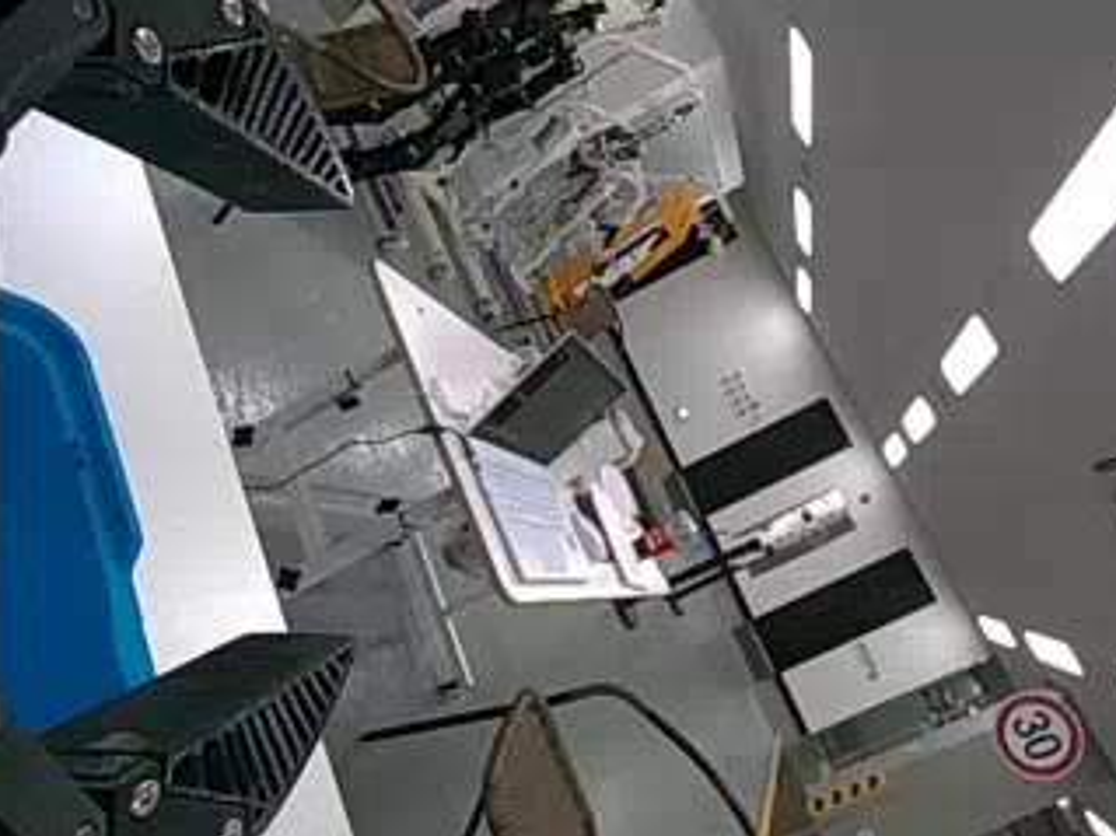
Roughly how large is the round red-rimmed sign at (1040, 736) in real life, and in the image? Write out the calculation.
Real size: about 47.4 cm
Endpoints: (1040, 690), (1040, 778)
Apparent size = 778 - 690 = 88 px
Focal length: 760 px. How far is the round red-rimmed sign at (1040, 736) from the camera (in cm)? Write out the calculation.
Depth = focal length * real size / apparent size = 760 * 47.4 / 88 = 409.4 cm
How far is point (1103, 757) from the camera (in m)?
6.874
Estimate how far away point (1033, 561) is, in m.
6.071
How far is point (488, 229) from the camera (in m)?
5.509
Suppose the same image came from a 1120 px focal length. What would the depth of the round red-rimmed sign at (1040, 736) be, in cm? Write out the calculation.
Depth = focal length * real size / apparent size = 1120 * 47.4 / 88 = 603.3 cm
